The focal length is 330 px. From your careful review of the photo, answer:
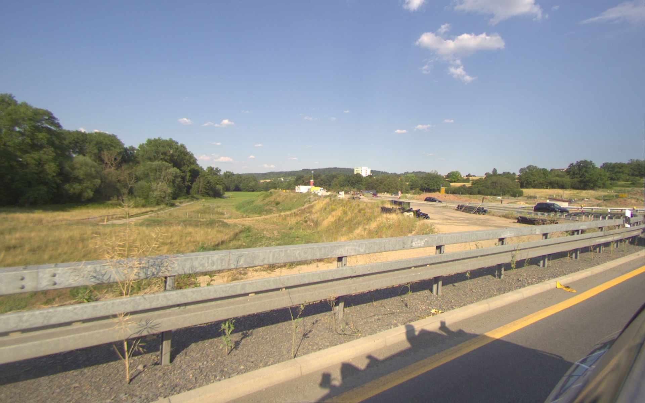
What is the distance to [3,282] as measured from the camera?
22.5m

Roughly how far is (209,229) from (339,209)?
27.2 metres

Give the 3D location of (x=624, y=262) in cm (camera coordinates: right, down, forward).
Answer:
(724, 148, 789)

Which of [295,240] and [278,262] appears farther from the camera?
[295,240]

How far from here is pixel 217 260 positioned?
105ft

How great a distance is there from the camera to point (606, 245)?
34.1 feet

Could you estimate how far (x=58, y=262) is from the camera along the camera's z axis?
35401mm

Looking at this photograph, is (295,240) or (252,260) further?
(295,240)

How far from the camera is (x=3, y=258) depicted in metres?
37.8

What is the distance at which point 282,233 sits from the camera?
2501 inches

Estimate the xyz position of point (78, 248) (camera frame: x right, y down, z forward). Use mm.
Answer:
(-31551, 6423, 43958)

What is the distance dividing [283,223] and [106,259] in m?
42.5

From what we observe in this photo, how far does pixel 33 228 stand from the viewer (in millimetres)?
56617

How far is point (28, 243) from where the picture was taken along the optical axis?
46118 millimetres

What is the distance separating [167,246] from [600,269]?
45822mm

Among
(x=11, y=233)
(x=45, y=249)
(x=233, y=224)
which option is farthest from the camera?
(x=233, y=224)

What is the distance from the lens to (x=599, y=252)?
937cm

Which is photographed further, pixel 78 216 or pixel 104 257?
pixel 78 216

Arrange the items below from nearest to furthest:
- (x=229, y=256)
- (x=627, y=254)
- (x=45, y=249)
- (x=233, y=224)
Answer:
1. (x=627, y=254)
2. (x=229, y=256)
3. (x=45, y=249)
4. (x=233, y=224)

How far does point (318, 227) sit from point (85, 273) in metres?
47.1

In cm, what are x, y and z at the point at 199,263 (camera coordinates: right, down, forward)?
(-1046, 555, 2945)

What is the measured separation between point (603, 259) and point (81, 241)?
58.9 m

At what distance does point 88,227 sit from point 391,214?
57.3 metres
